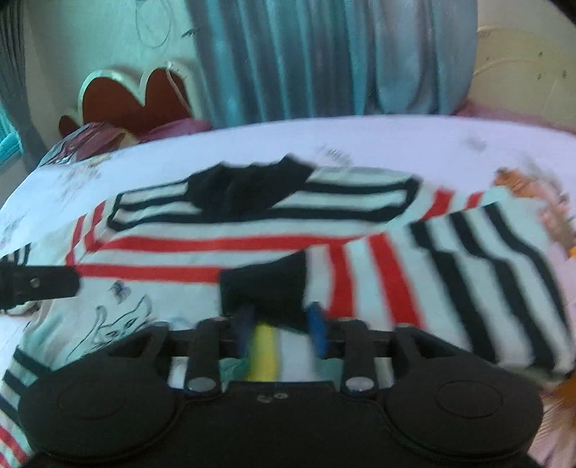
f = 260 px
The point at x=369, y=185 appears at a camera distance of 260 mm.
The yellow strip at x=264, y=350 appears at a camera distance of 160 mm.
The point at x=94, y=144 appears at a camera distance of 1133 mm.
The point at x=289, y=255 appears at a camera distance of 211 mm.
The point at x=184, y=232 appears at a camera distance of 260 mm.
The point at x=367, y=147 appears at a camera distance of 331 mm.
